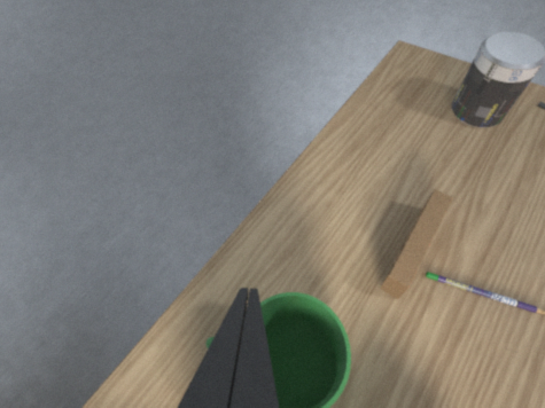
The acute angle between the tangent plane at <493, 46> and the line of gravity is 90°.
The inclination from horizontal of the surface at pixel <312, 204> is 0°.
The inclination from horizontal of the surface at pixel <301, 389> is 0°.
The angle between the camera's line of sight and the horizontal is 60°.
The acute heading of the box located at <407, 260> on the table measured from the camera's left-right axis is 55°.
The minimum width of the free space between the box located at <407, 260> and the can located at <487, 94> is 16.5 cm.
